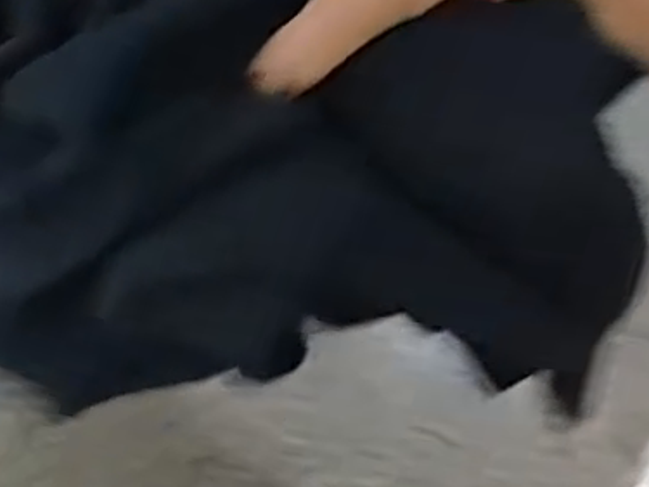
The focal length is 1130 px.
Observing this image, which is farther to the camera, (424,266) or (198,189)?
(424,266)

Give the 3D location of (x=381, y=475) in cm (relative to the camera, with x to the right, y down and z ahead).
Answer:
(6.3, 26.3, 130.2)

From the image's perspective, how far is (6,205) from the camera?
1.176 feet

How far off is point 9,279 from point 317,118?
4.63 inches

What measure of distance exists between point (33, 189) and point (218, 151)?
0.060m

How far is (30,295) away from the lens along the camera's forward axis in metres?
0.374

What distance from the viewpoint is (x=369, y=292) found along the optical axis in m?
0.379

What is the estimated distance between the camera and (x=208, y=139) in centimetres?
35.2

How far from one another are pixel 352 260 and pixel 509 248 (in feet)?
0.229

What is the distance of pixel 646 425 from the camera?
1.350 m

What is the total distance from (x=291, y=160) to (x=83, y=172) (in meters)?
0.065

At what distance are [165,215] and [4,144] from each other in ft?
0.184

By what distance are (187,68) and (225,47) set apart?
0.015 m

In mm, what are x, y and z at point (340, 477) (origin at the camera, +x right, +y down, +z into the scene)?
(16, 265, 1293)

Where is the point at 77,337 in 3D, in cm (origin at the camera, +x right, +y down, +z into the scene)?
(-8.5, 3.2, 38.3)

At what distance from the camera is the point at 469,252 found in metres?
0.399

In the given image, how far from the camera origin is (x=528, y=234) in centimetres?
41.6

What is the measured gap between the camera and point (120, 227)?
35.3cm

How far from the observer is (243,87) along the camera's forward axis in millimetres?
370
